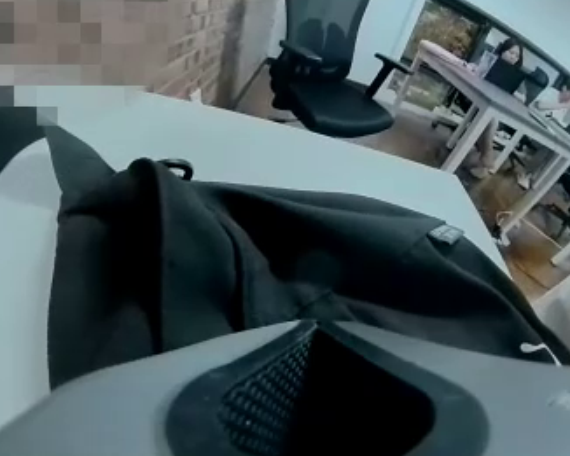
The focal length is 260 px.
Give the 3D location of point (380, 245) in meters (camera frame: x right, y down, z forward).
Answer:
(0.046, 0.009, 0.125)

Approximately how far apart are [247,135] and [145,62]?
570 millimetres

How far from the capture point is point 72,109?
196 mm

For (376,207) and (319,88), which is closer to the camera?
(376,207)

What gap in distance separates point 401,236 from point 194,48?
39.27 inches

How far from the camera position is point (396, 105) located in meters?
2.027

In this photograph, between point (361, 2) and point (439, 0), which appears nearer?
point (361, 2)

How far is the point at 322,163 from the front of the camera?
22.5cm

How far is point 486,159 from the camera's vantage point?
1844mm

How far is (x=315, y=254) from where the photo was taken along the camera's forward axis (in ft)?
0.410

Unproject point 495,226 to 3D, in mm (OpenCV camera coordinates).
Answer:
(1401, 21, 1459)

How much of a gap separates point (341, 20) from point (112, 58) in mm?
1118

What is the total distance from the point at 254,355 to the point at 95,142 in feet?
0.645

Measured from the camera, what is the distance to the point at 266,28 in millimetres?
1856

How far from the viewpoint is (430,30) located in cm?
204.1

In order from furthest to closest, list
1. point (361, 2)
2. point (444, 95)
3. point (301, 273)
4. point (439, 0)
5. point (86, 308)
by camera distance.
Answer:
point (444, 95) > point (439, 0) > point (361, 2) > point (301, 273) > point (86, 308)

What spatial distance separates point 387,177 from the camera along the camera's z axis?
0.766 ft

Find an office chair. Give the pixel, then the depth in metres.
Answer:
[334, 42], 1.113 metres
